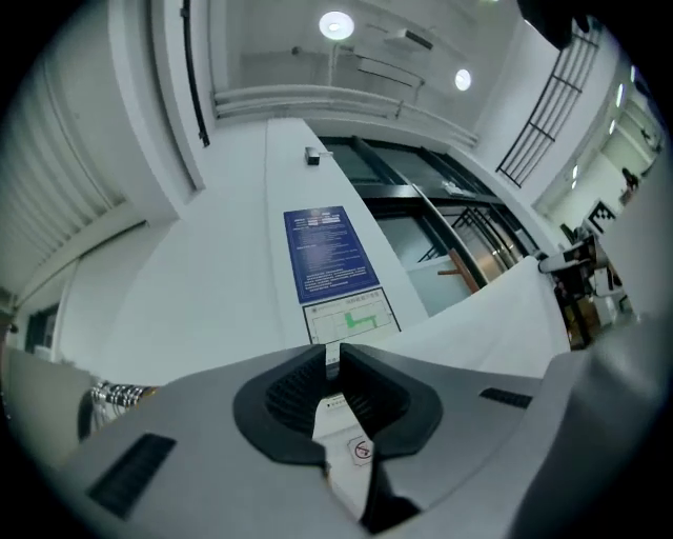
Q1. how far behind the blue notice at column 328, row 254, depth-wise, is the spot at column 393, row 150 in centimetres? A rough figure will do.
A1. approximately 218 centimetres

Q2. How much distance lies between the spot at column 393, row 150 and the blue notice at column 328, row 254, point to point in centimetres? A rough figure will do.
A2. approximately 349 centimetres

Q3. how far behind the spot at column 359, row 231, depth-wise, is the spot at column 453, row 153 in centimetres? A rough figure will do.
A3. approximately 220 centimetres

Q4. Is the spot at column 222, row 303 nearer to the point the photo was taken from than the spot at column 228, row 143? Return a boolean.
A4. true

Q5. I'm wondering how far the spot at column 359, row 231 is from the spot at column 453, row 153. Answer in centimetres. A rough figure will do.
A5. approximately 450 centimetres

